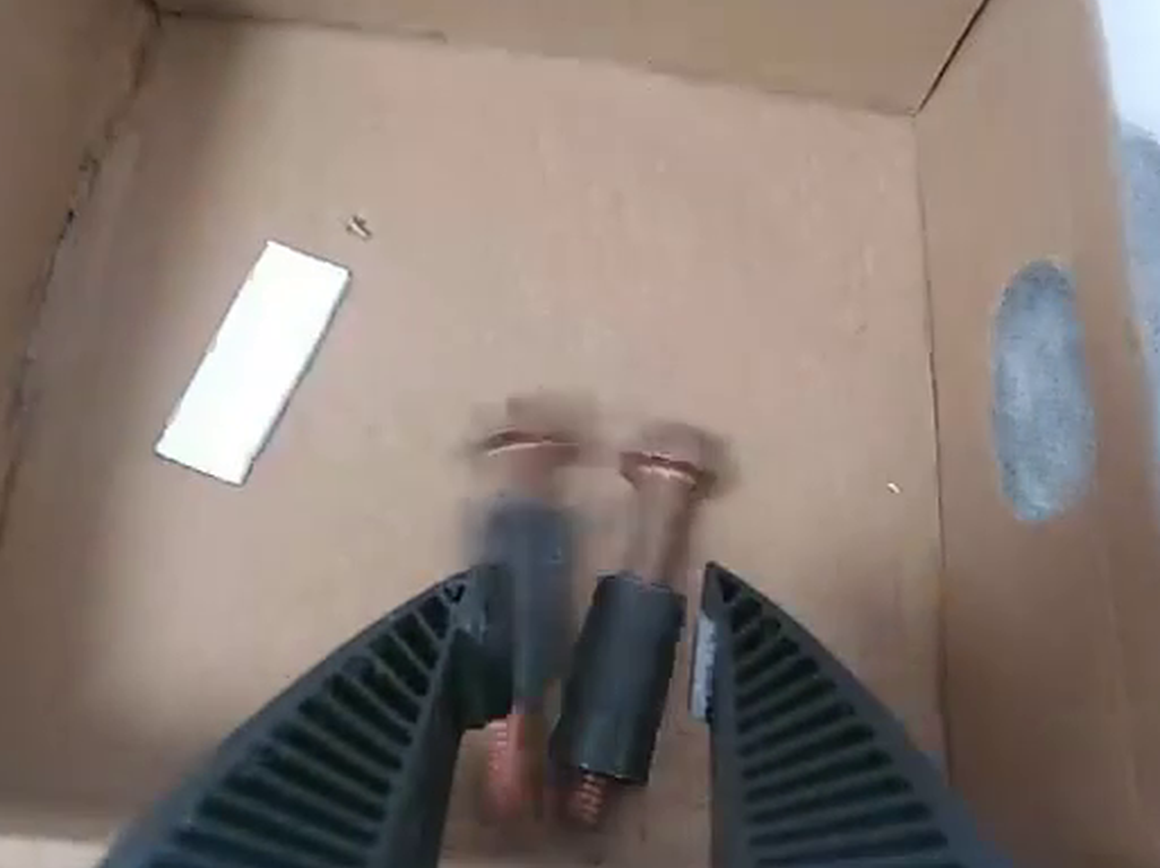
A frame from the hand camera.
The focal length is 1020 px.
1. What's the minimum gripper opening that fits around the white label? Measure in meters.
0.021
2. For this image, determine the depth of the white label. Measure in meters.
0.207
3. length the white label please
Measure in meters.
0.052
